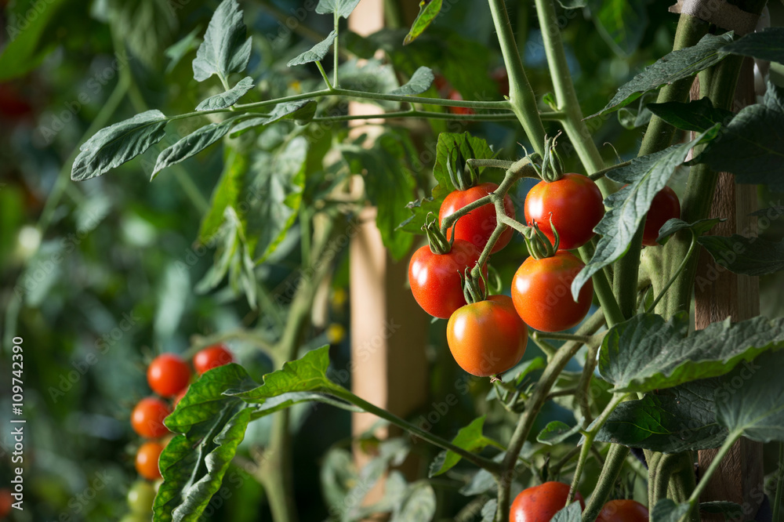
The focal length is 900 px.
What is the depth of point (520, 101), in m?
0.521
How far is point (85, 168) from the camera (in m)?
0.521
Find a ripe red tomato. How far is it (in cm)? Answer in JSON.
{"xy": [487, 336], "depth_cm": 49.8}
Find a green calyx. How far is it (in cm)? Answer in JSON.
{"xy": [462, 168], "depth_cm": 52.9}
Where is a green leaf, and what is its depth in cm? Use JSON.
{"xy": [633, 203], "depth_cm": 44.4}
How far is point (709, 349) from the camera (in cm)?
45.6
